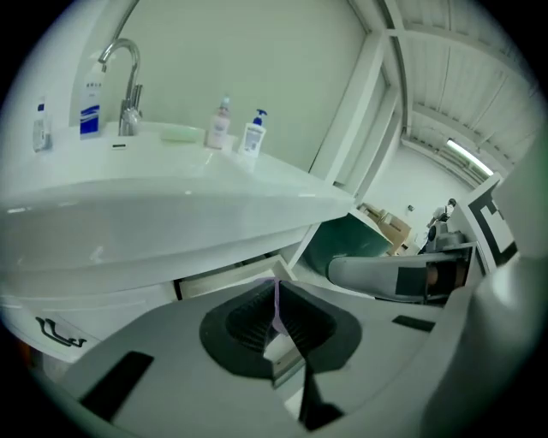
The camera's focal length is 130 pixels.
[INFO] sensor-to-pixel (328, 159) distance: 1.061 m.
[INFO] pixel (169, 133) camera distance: 0.254 m.
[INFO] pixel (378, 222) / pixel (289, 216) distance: 2.794 m.
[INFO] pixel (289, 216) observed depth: 0.134 m.
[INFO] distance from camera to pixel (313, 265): 1.064 m.
